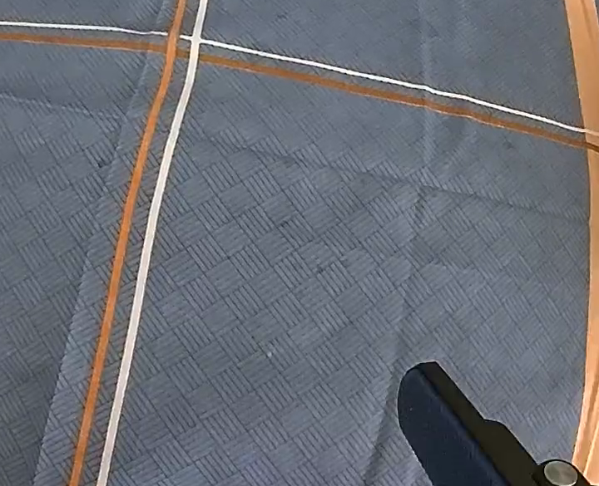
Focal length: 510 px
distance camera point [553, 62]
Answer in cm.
22.9 centimetres

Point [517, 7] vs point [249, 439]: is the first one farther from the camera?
Yes

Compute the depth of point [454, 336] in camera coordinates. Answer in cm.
19.2 centimetres

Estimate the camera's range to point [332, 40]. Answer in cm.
21.1 centimetres

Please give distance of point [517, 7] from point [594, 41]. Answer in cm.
5.3 centimetres

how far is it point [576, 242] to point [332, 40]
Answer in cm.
14.3 centimetres

